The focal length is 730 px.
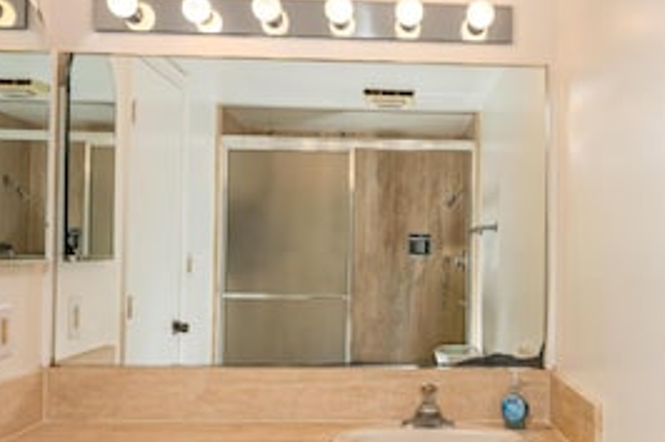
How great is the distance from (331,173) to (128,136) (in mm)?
628

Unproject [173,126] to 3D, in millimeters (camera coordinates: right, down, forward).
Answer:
(-482, -284, 2328)

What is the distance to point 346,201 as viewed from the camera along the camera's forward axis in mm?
2294

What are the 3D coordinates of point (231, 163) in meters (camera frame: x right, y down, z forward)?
(-0.31, -0.17, 2.31)

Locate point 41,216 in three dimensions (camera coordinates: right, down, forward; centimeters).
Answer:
(-83, 0, 216)

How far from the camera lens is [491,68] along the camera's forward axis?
229cm

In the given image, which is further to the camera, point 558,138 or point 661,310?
point 558,138

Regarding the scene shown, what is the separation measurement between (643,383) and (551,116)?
1.06 meters

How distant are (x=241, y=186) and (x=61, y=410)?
87 cm

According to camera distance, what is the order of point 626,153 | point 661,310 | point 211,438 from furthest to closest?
point 211,438
point 626,153
point 661,310

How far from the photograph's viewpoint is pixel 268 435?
2045 millimetres

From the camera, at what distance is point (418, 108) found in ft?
7.51

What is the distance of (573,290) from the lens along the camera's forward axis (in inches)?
77.7

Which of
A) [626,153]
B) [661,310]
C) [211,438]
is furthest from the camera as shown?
[211,438]

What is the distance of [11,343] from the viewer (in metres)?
2.05

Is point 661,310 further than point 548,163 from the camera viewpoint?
No

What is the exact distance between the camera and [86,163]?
2.28 meters

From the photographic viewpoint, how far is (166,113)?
2.33 meters

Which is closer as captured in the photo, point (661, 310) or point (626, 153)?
point (661, 310)

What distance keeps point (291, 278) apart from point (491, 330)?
0.64 metres

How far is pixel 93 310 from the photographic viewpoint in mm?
2254

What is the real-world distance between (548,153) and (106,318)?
1443mm

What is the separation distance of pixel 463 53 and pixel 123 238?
3.90ft
